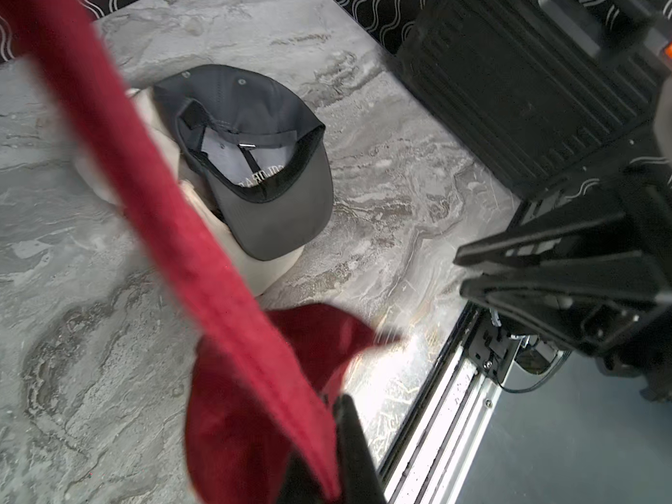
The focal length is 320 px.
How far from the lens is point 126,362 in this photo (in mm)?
374

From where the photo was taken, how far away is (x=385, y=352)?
46.8cm

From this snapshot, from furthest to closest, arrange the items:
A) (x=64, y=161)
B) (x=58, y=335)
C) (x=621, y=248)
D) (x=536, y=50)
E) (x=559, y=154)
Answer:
(x=559, y=154) → (x=536, y=50) → (x=64, y=161) → (x=58, y=335) → (x=621, y=248)

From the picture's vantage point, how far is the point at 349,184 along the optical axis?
0.521 metres

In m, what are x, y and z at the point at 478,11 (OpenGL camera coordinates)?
(0.206, 0.326, -0.450)

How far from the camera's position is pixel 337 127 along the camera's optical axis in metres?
0.542

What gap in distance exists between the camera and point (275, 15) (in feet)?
1.861

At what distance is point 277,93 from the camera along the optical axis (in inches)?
16.70

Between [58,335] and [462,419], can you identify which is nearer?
[58,335]

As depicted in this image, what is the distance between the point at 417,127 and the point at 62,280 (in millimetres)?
575

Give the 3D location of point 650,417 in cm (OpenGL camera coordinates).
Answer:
(53.0, -26.0, -57.0)

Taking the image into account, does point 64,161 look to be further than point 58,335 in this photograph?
Yes

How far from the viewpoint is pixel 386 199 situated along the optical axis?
53.4 centimetres

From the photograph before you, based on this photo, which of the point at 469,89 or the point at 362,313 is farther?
the point at 469,89

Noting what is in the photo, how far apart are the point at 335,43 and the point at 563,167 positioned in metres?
0.447

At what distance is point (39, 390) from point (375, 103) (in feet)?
1.961

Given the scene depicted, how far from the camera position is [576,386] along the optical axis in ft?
1.782

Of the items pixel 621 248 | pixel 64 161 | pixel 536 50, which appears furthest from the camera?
pixel 536 50

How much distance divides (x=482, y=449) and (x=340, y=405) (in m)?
0.483

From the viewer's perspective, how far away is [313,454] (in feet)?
0.232

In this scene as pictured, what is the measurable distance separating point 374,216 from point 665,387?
1.249 ft

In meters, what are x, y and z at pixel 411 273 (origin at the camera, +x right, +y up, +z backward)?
(0.118, -0.030, -0.513)

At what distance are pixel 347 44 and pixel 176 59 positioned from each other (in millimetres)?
308
